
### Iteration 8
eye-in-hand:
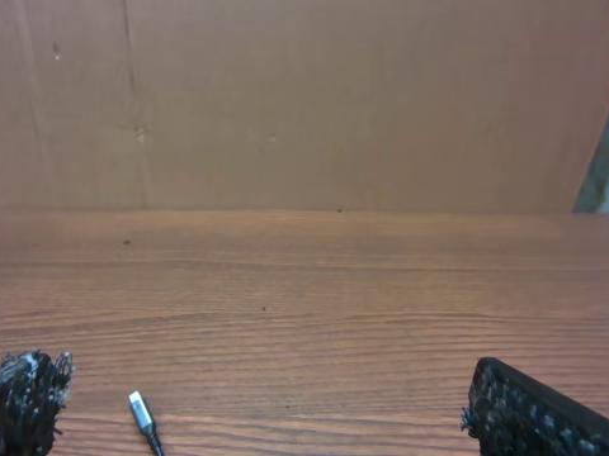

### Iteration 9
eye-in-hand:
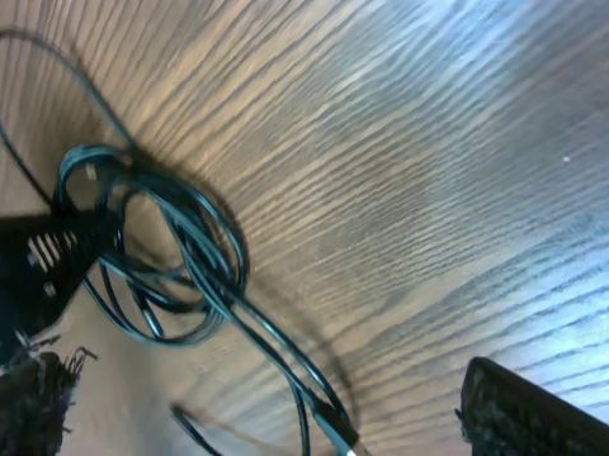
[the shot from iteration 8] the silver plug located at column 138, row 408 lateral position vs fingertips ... Left: 9.8 cm.
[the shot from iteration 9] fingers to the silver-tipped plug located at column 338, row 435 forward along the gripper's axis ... 10.0 cm.
